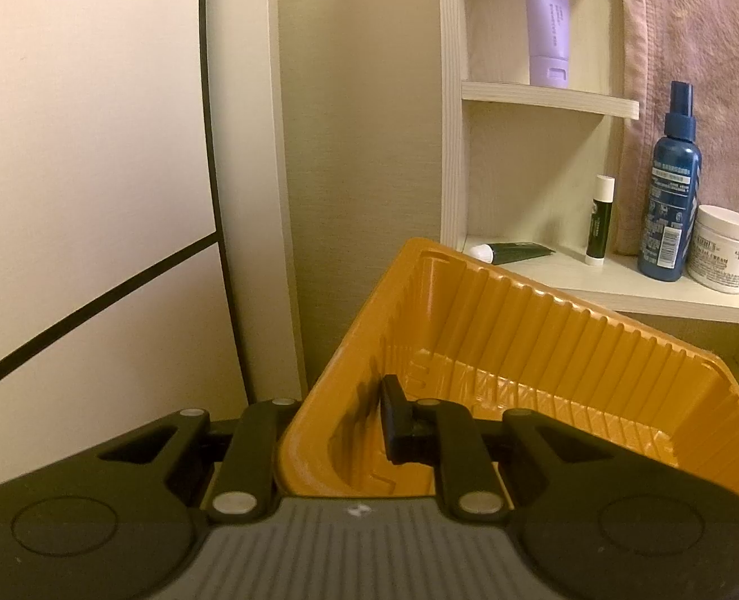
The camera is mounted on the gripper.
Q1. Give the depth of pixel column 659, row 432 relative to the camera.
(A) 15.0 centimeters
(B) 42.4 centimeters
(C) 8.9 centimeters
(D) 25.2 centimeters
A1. D

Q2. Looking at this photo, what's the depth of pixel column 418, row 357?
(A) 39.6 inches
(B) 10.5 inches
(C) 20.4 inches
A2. B

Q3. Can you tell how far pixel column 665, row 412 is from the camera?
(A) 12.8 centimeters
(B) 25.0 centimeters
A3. B

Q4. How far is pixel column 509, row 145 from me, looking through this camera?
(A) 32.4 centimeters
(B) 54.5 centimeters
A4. A

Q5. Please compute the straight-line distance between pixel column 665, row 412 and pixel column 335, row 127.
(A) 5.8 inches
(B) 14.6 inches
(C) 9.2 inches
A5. B

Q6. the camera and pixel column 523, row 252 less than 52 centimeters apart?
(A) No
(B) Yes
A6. B

